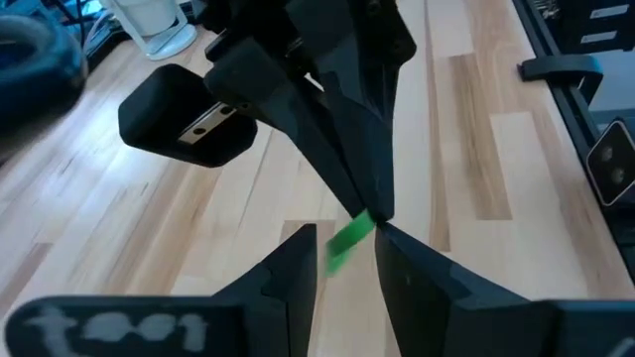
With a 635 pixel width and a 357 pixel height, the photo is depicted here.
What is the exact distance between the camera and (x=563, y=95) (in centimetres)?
28.7

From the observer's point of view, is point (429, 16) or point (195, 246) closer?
point (195, 246)

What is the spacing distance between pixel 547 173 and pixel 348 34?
0.221 metres

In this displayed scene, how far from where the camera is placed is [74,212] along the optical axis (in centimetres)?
36.7

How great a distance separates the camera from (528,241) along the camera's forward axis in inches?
8.55

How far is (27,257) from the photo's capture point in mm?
341

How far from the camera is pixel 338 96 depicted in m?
0.107

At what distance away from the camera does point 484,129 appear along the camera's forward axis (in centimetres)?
28.7

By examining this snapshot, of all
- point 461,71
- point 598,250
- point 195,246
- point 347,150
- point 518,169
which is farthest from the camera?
point 461,71

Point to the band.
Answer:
[346,238]

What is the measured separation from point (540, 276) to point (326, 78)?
19.2cm

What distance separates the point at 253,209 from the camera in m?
0.299

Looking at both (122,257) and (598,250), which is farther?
(122,257)

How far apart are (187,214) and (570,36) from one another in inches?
26.23

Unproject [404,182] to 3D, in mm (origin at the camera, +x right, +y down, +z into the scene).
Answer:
(72, 1, 274)

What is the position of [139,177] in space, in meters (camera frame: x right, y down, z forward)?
(-0.213, -0.006, 0.377)

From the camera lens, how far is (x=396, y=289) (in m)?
0.085

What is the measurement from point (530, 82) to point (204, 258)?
13.60 inches
